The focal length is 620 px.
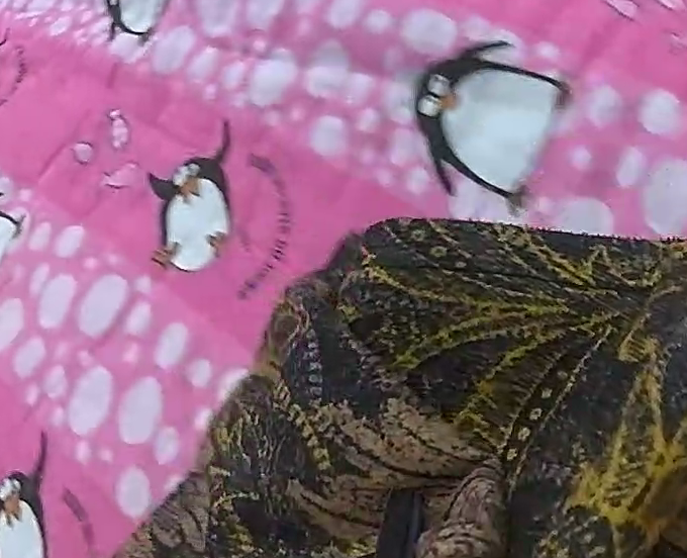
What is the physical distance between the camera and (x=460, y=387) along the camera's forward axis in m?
0.119

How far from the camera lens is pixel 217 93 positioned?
0.791ft

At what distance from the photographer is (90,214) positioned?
24.6 centimetres

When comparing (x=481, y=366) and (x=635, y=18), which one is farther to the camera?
(x=635, y=18)

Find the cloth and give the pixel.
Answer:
(545, 364)

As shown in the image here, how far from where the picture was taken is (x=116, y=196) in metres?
0.246

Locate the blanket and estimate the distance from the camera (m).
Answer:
[342, 61], 0.215 m

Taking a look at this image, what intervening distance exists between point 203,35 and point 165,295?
113 millimetres

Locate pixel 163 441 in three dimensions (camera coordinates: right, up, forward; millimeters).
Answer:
(-61, -52, 195)

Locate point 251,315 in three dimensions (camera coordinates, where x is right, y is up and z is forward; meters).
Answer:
(-0.031, -0.012, 0.209)

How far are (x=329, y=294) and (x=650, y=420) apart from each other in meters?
0.079

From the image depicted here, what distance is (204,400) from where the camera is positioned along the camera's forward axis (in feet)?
0.652

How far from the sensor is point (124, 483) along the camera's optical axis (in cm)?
19.2

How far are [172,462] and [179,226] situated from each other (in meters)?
0.088

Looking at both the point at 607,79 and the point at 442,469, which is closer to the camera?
the point at 442,469

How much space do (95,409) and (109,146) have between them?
11.5 centimetres

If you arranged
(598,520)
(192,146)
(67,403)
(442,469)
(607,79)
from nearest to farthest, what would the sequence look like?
(598,520) → (442,469) → (607,79) → (67,403) → (192,146)

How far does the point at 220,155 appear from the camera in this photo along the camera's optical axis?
23.5cm

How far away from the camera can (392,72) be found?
0.206m
